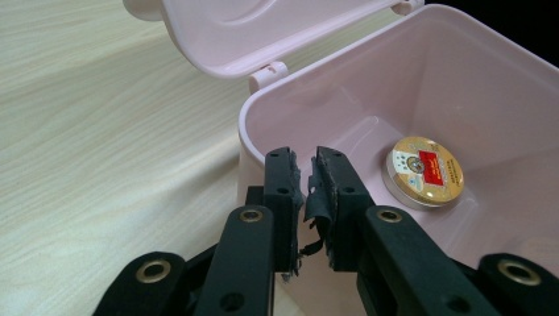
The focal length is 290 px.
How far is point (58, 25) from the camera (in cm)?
31.5
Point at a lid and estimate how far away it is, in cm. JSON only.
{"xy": [231, 36], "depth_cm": 12.8}
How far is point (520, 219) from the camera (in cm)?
24.8
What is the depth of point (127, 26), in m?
0.334
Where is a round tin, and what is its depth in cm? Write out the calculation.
Location: (422, 170)
Endpoints: (392, 150), (454, 200)
Apparent span = √((454 - 392)² + (200 - 150)²) = 80 px
Actual span ≈ 6.7 cm
Distance from the camera = focal length · actual span / apparent span = 290 · 6.7 / 80 = 24.3 cm
